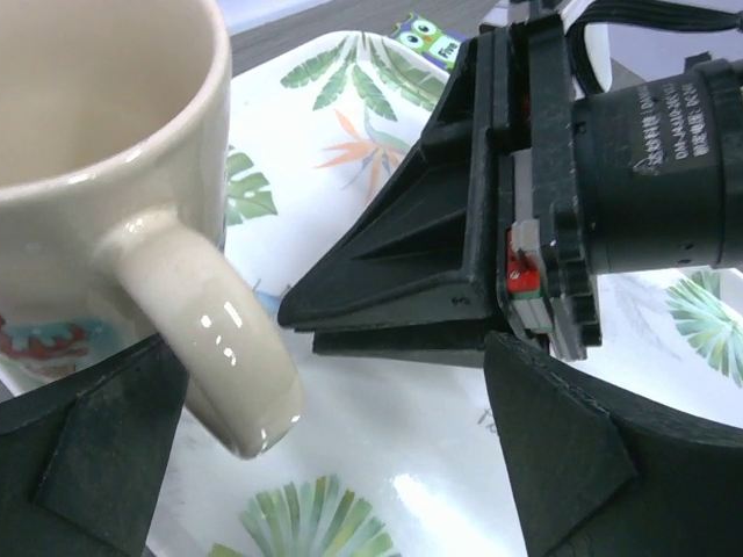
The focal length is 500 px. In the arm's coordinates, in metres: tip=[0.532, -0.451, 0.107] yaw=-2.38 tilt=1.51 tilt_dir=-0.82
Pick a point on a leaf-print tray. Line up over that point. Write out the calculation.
Leaf-print tray: pixel (380, 482)
Where the gripper would land: (305, 425)
Error right in the picture ≈ 0.032 m
Error up in the picture ≈ -0.020 m
Picture right, in the arm's axes = (cos(yaw), sin(yaw)) = (cos(-2.38), sin(-2.38)) = (-0.724, -0.690)
Picture up, in the arm's axes = (-sin(yaw), cos(yaw)) = (0.690, -0.724)
Move = error right * picture right + error up * picture up = 0.032 * (-0.724, -0.690) + (-0.020) * (0.690, -0.724) = (-0.037, -0.008) m
Target = tip + move = (0.532, -0.451) + (-0.037, -0.008) = (0.495, -0.459) m
Length of the move = sqrt((-0.037)^2 + (-0.008)^2) = 0.038 m
Lined up already (within 0.02 m)? 0.038 >= 0.02, so no
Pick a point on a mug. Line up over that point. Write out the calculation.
Mug: pixel (42, 105)
Where the gripper would land: (305, 425)
Error right in the picture ≈ -0.096 m
Error up in the picture ≈ 0.059 m
Picture right, in the arm's axes = (cos(yaw), sin(yaw)) = (cos(-2.38), sin(-2.38)) = (-0.724, -0.690)
Picture up, in the arm's axes = (-sin(yaw), cos(yaw)) = (0.690, -0.724)
Move = error right * picture right + error up * picture up = -0.096 * (-0.724, -0.690) + 0.059 * (0.690, -0.724) = (0.110, 0.024) m
Target = tip + move = (0.532, -0.451) + (0.110, 0.024) = (0.642, -0.427) m
Length of the move = sqrt(0.110^2 + 0.024^2) = 0.113 m
Lined up already (within 0.02 m)? 0.113 >= 0.02, so no
